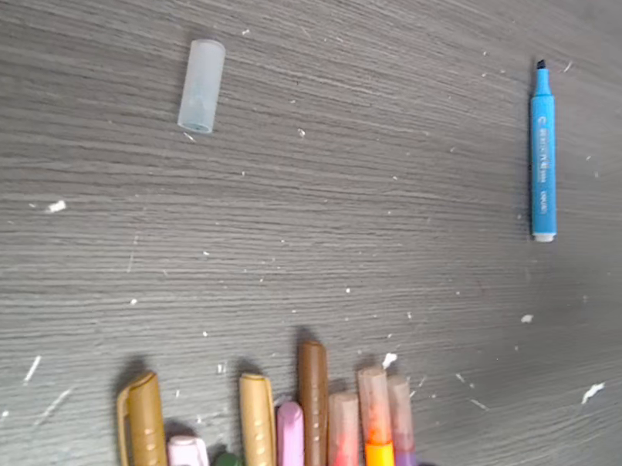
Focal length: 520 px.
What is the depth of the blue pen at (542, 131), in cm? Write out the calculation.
Real size: about 12.3 cm
Edge pixels: (542, 61), (544, 241)
Size in the image = sqrt((544 - 542)^2 + (241 - 61)^2) = 180 px
Distance = focal length * real size / size in the image = 520 * 12.3 / 180 = 35.5 cm
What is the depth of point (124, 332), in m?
0.214
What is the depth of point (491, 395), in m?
0.349
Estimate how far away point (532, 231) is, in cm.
37.9
